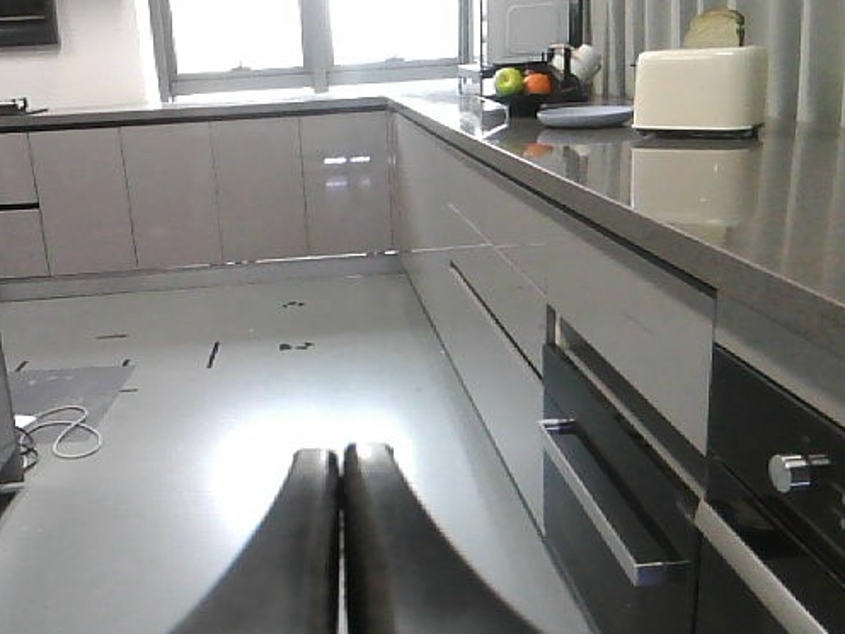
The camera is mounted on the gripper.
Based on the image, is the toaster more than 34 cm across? no
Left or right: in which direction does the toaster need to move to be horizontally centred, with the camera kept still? left
